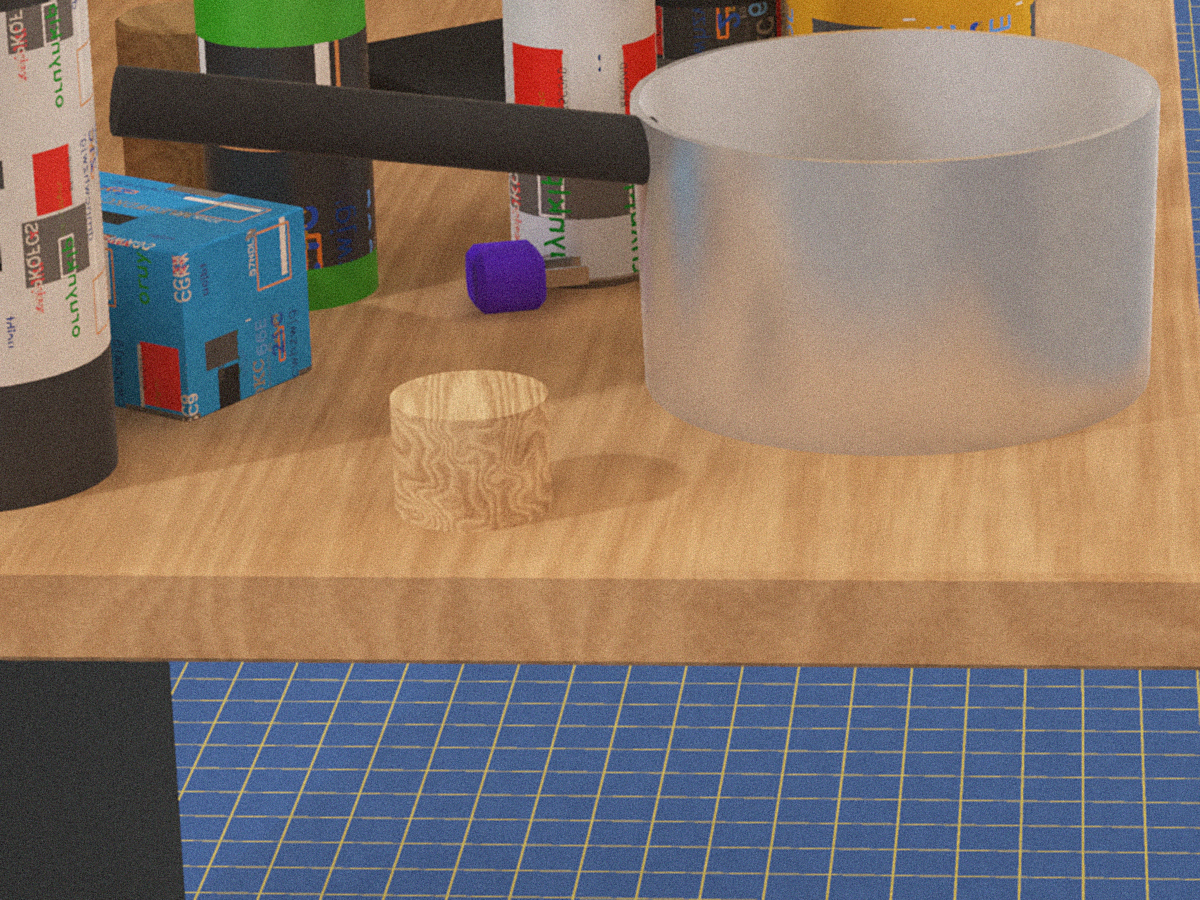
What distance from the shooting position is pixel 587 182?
1.572m

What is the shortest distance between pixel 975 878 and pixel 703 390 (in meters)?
1.932

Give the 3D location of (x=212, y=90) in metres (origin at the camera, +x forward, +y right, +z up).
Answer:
(1.397, -0.119, 0.111)

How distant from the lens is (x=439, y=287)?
5.235 feet

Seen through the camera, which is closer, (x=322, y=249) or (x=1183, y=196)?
(x=322, y=249)

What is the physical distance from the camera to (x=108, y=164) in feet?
5.787

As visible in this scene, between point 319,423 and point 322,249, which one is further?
point 322,249

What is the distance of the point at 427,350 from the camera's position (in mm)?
1528

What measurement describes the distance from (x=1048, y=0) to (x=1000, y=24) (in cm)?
40.7

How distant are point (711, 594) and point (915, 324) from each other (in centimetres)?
12.7

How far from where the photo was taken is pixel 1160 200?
1.671 m

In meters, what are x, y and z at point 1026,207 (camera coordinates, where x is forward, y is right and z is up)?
(1.391, 0.131, 0.074)

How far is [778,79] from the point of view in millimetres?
1532

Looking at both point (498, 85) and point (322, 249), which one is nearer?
point (322, 249)

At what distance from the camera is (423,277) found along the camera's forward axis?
5.275 feet

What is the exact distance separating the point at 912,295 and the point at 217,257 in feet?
0.752

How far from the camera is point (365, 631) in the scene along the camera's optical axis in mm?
1336
